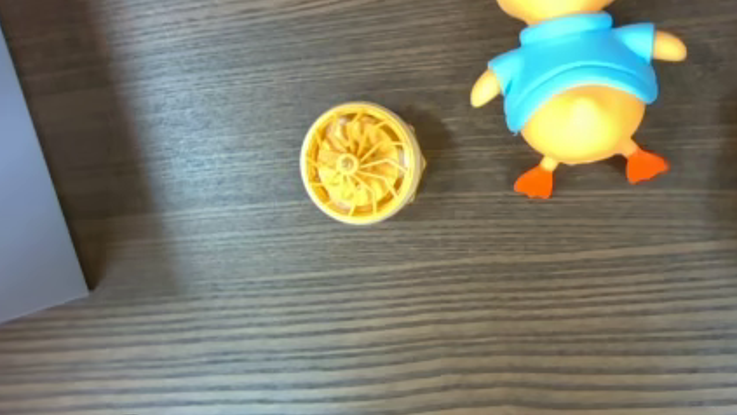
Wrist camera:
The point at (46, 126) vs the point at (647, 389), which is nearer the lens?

point at (647, 389)

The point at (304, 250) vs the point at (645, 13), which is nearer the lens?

point at (645, 13)

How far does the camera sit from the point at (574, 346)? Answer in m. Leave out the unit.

0.245

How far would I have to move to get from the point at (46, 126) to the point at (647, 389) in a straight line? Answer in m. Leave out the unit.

0.322

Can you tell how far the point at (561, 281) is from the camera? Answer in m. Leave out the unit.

0.245

